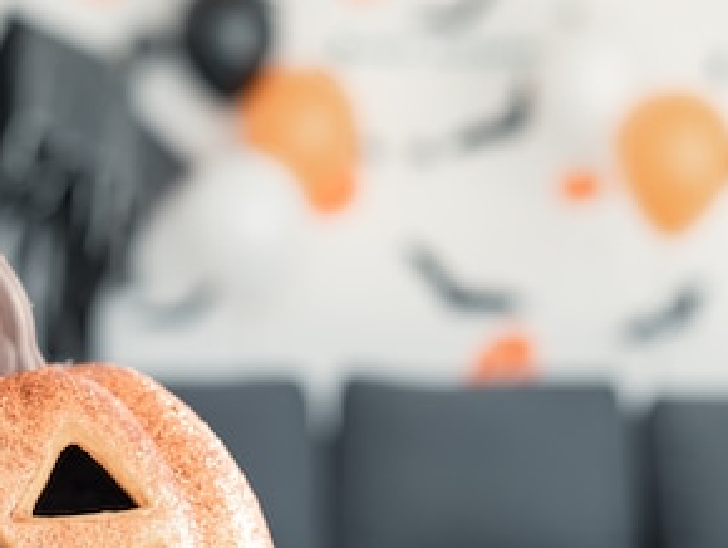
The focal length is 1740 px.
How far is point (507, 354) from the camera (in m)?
3.840
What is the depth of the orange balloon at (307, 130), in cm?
381.2
